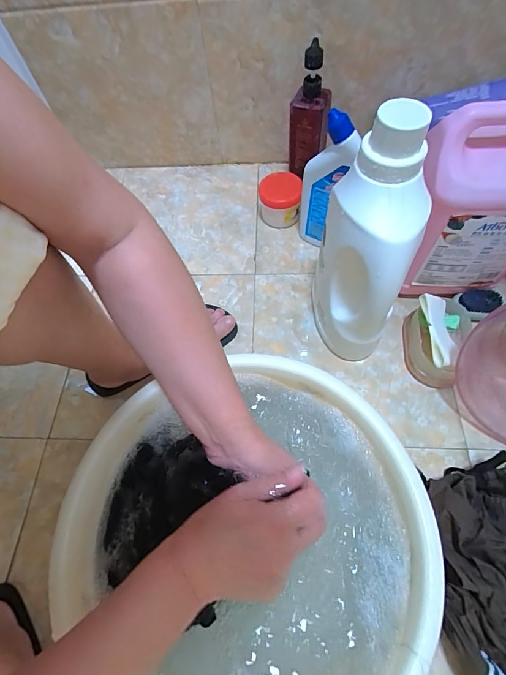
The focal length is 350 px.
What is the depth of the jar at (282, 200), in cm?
66.0
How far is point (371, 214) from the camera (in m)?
0.378
